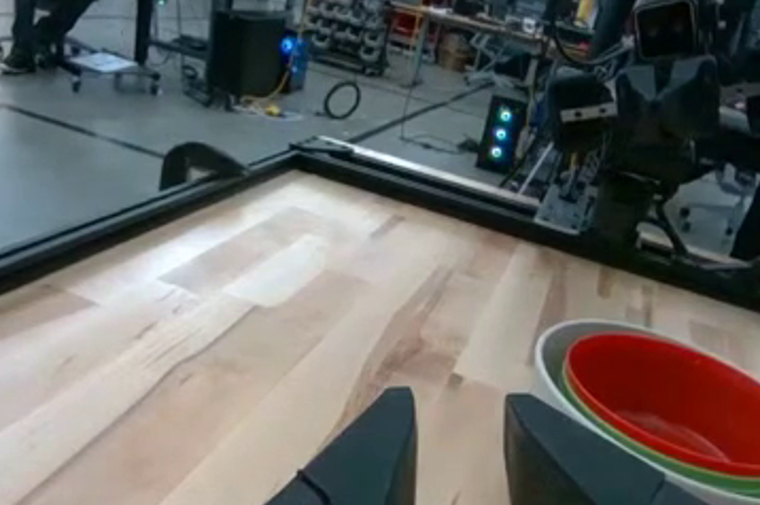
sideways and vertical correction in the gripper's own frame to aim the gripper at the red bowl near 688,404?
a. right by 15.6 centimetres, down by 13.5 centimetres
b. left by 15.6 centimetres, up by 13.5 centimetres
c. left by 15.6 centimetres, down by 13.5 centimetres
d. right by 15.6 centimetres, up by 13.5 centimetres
a

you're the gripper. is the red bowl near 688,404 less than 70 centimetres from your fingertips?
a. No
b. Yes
b

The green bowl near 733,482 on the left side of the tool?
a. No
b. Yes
a

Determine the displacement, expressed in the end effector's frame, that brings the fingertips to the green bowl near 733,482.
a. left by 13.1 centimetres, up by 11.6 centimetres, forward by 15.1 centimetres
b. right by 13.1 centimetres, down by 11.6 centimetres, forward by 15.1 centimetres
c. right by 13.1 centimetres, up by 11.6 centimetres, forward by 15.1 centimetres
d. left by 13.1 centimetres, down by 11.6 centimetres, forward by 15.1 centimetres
b

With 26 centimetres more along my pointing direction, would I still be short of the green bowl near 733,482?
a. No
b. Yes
a

